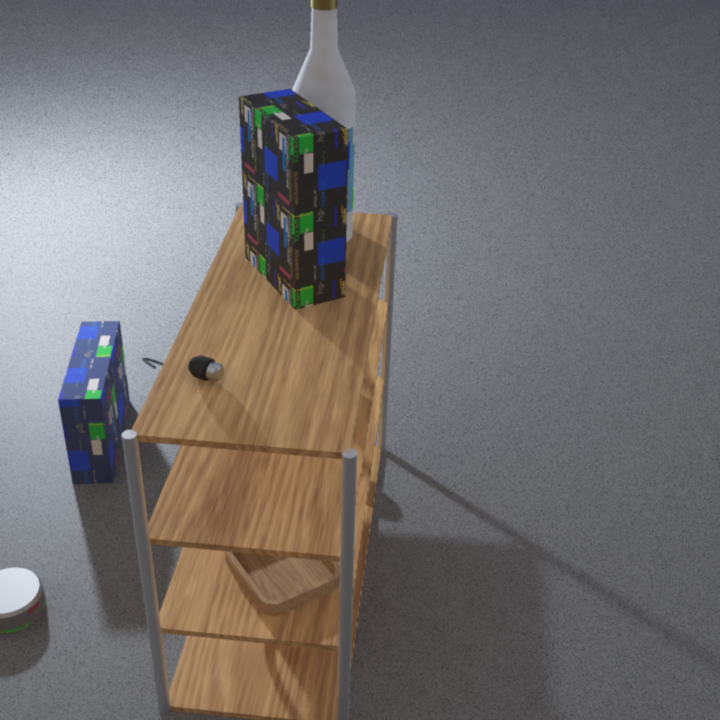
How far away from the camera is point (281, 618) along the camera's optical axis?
109.4cm

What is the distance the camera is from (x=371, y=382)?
48.89 inches

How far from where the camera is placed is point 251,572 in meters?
1.146

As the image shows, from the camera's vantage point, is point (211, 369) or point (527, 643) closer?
point (211, 369)

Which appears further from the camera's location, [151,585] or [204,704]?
[204,704]

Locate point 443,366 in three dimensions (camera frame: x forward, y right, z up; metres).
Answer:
(1.762, 0.146, -0.011)

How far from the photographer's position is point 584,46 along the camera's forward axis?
3.405 metres

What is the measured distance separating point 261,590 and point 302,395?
26.5 centimetres

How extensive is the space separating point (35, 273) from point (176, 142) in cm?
72.8

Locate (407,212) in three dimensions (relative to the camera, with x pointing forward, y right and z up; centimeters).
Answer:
(227.9, 10.7, 33.5)

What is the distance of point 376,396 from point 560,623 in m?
0.402

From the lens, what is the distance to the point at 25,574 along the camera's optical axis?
1278mm

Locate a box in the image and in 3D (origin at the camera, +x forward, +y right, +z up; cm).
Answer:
(294,196), at (104.9, -6.8, 17.2)

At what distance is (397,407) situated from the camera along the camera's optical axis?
165.6cm

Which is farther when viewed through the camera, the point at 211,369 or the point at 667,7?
the point at 667,7

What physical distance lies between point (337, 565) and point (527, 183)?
4.977 feet

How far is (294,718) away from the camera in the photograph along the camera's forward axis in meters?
1.141

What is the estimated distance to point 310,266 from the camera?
43.54 inches
